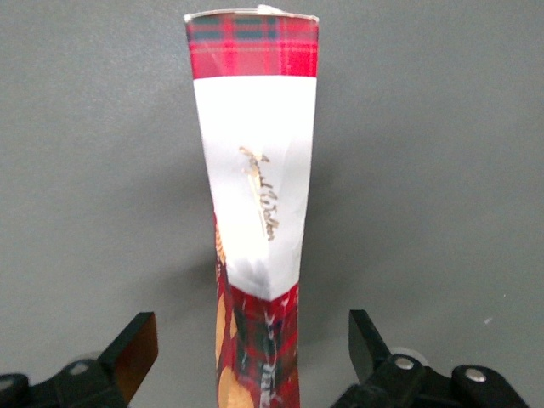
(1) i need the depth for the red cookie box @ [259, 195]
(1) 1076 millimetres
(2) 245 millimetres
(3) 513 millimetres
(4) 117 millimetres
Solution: 4
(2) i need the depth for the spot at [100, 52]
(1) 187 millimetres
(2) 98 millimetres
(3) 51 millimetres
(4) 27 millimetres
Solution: 1
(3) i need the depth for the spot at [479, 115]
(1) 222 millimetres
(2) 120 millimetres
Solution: 1
